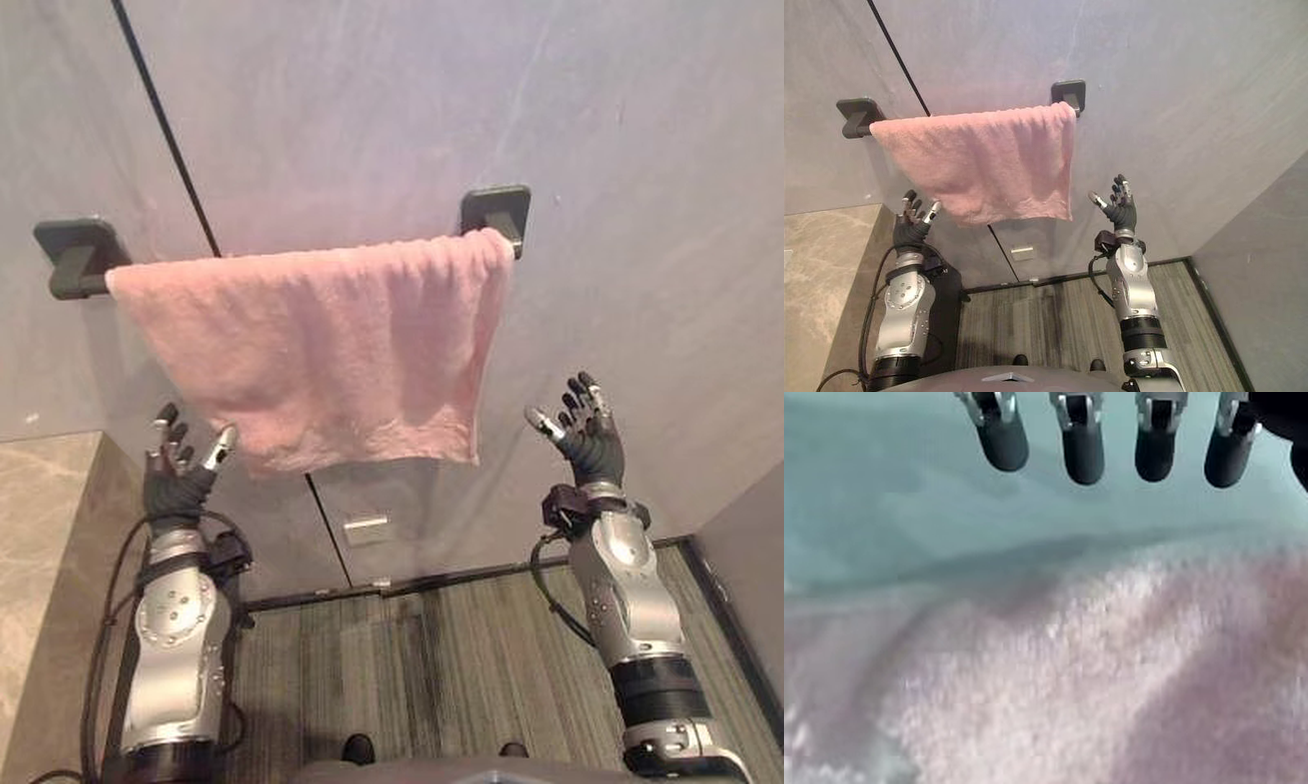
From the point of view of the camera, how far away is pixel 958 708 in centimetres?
19.7

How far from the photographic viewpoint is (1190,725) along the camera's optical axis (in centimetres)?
17.4

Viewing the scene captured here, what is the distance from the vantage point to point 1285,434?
64 millimetres

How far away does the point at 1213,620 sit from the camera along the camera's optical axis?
18.1cm

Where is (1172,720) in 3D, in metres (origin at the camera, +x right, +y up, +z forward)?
(0.046, -0.048, 0.177)

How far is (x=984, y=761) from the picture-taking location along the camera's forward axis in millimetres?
190

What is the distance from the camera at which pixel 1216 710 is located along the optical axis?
0.567 feet

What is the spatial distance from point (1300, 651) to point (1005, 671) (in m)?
0.110

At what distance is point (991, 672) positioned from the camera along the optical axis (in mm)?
197

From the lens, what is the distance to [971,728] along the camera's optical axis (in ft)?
0.636

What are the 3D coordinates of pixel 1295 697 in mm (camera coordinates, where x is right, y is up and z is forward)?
(88, -39, 165)

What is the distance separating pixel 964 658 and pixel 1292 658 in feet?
0.406

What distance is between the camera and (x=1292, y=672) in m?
0.168

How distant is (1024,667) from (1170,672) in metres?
0.056

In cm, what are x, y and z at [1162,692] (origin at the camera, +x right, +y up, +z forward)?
(4.3, -3.9, 18.0)
